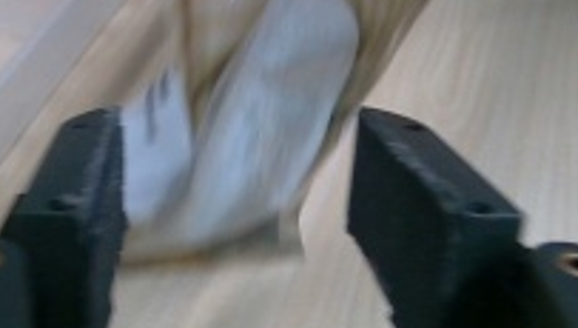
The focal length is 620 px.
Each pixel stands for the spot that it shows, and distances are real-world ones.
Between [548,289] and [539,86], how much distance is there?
278mm

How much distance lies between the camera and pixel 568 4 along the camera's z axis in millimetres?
376

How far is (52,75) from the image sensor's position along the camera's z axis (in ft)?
0.82

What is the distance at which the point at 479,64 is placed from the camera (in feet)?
1.08

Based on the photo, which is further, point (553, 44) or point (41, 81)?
point (553, 44)

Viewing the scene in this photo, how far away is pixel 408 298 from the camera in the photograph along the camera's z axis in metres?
0.09

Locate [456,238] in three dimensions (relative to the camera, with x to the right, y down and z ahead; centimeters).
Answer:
(1.9, 0.9, 7.8)

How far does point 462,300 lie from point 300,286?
0.514 feet

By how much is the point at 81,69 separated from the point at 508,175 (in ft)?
0.65

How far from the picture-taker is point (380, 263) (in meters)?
0.10

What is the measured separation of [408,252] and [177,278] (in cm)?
15.2

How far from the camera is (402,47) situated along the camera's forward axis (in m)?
0.33

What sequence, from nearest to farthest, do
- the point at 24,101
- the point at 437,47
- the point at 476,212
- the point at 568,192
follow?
1. the point at 476,212
2. the point at 24,101
3. the point at 568,192
4. the point at 437,47

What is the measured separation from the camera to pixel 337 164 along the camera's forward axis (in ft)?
0.89

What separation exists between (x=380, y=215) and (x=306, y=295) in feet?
0.46

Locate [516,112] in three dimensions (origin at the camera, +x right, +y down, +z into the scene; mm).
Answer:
(105, -25, 312)

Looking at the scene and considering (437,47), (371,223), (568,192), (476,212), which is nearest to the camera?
(476,212)

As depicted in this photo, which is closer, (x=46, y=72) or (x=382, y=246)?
(x=382, y=246)

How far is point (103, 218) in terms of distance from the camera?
8.2 centimetres

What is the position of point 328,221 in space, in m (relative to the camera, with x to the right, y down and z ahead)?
(0.015, 0.022, 0.254)

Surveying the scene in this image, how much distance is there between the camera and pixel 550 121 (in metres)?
0.31

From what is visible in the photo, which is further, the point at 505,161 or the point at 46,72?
the point at 505,161
